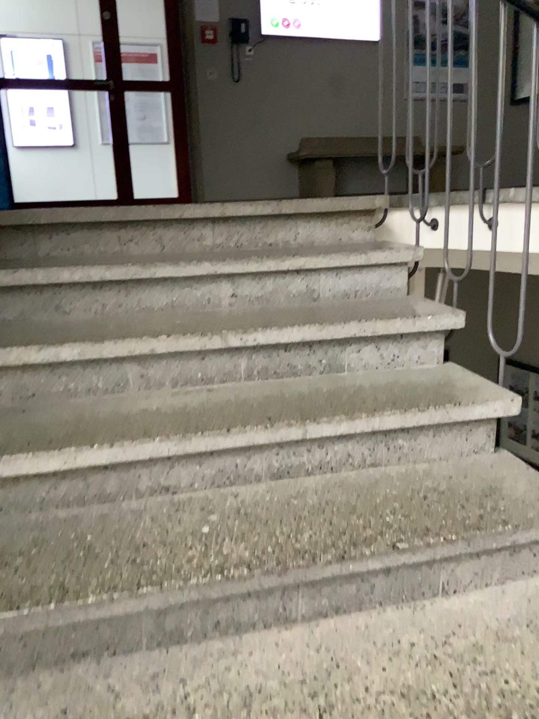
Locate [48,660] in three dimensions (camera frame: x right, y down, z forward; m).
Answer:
(-0.41, 0.57, 1.10)

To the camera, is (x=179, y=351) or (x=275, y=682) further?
(x=179, y=351)

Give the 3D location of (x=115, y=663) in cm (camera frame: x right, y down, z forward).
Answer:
(-29, 58, 112)

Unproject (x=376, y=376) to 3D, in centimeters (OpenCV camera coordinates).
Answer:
(31, 7, 170)

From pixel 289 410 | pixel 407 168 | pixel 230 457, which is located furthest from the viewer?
pixel 407 168

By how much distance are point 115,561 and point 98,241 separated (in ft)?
4.00

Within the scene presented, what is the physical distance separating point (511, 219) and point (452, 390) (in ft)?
1.51

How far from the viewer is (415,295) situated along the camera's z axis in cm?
195

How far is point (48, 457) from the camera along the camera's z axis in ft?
4.24

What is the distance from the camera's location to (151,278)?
1.87 m

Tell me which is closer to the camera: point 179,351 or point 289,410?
point 289,410

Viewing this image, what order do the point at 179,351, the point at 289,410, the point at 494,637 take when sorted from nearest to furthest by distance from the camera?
the point at 494,637, the point at 289,410, the point at 179,351

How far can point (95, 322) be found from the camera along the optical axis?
1778 mm

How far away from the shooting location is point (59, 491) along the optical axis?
1337 millimetres

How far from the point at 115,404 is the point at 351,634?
2.65ft

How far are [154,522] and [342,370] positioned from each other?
2.29 ft

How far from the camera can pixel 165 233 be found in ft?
7.00

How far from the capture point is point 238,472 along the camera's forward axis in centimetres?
141

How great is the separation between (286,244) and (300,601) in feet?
4.36

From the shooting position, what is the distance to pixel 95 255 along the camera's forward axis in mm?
1965

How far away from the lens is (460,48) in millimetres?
1883

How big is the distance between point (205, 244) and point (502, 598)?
1.43 metres

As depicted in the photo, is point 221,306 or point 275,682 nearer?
point 275,682
